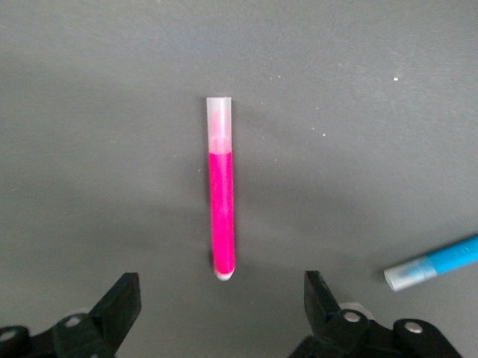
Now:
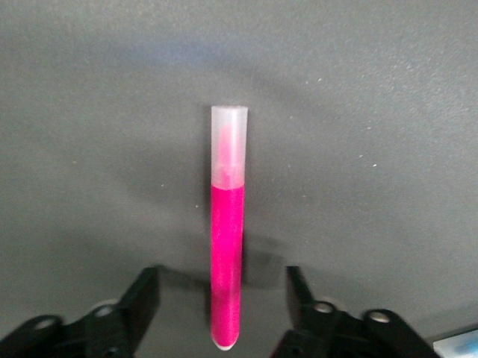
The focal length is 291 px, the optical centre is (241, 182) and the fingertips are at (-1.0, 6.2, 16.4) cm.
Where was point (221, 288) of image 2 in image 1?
[218, 225]
